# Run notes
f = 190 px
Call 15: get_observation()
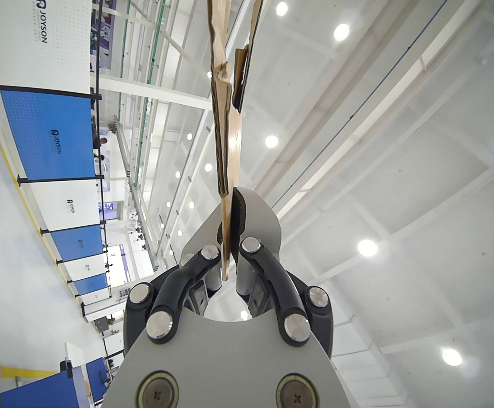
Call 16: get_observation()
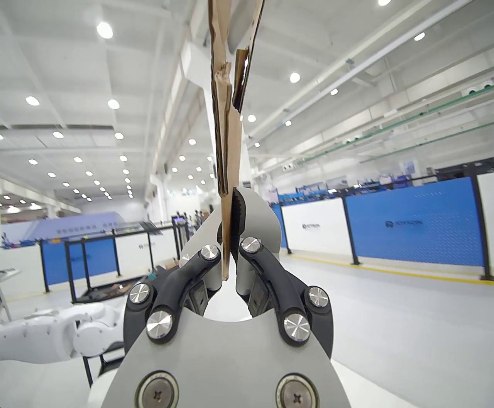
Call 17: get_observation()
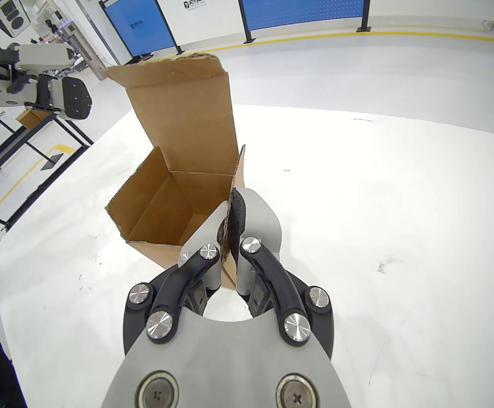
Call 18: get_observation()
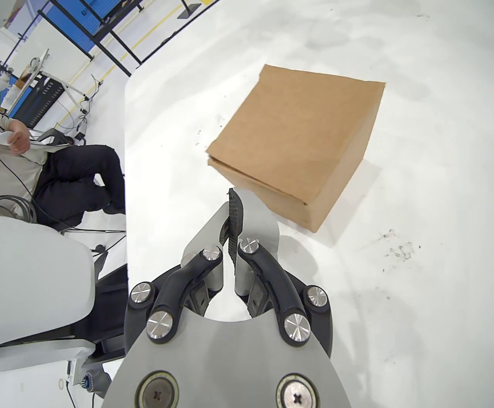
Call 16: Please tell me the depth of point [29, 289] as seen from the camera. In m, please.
3.05
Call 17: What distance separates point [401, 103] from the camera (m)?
1.17
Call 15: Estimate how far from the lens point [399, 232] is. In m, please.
3.04
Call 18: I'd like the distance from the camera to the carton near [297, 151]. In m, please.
0.11
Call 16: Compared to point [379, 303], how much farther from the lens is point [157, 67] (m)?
1.55
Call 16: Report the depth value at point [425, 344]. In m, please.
1.13
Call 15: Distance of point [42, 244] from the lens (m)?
3.44
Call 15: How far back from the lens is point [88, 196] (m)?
3.51
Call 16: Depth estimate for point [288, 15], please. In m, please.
2.65
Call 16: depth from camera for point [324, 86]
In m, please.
3.93
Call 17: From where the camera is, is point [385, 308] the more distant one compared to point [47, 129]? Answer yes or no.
No
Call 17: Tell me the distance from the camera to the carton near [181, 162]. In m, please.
0.17
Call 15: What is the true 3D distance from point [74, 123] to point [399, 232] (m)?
5.38
